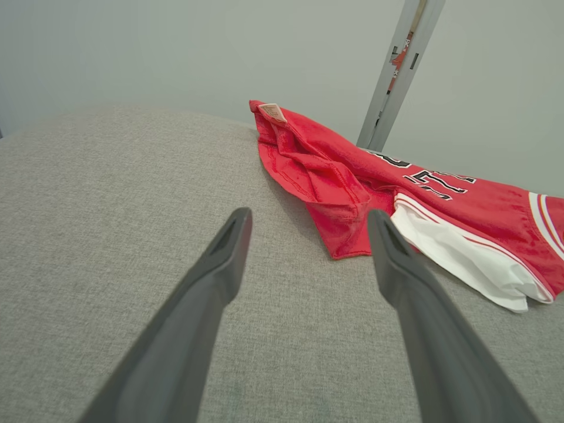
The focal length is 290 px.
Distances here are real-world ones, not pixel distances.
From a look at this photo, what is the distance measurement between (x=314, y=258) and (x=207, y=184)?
13.0cm

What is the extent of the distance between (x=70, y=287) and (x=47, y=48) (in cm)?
76.0

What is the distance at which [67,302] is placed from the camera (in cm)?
18.0

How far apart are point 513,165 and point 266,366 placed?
911 millimetres

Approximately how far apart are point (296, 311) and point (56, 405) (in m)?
0.137

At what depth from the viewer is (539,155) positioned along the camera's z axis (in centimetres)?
72.8

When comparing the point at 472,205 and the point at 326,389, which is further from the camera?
the point at 472,205

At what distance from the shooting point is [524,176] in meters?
0.769

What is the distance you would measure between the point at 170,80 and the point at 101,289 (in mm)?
635

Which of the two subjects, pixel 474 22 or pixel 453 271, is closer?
pixel 453 271

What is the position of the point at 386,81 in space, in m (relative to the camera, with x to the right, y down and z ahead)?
(0.249, -0.311, 0.652)

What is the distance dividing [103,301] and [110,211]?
0.084 metres

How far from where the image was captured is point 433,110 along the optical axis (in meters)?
0.683

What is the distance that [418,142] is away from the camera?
735 mm

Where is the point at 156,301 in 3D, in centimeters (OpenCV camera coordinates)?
(-8.0, 5.8, 18.9)

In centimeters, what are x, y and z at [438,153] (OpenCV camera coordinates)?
(43.0, -16.1, 74.9)

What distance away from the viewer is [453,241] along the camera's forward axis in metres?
0.251

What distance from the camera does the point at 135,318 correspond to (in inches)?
7.09

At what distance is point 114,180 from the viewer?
272 millimetres

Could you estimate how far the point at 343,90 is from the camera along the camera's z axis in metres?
0.670

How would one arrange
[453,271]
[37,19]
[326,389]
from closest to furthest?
[326,389], [453,271], [37,19]

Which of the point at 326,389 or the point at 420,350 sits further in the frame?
the point at 326,389

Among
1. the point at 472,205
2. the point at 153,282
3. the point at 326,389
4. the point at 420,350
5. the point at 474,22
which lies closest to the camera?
the point at 420,350
